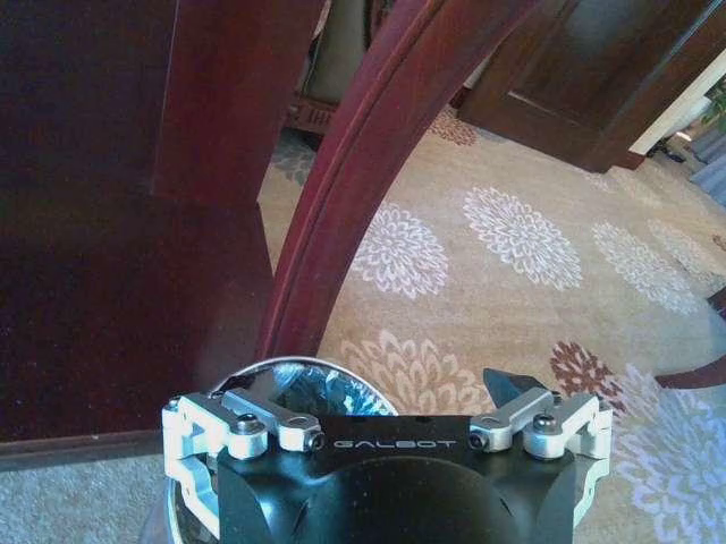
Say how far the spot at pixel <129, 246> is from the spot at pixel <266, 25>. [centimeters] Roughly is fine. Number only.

37

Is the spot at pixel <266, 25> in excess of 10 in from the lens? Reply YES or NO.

YES

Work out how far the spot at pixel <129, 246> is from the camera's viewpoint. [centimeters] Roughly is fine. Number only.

66

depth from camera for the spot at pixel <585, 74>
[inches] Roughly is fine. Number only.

70

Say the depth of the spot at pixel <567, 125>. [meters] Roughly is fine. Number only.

1.90

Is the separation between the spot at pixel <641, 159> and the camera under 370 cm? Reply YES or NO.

YES

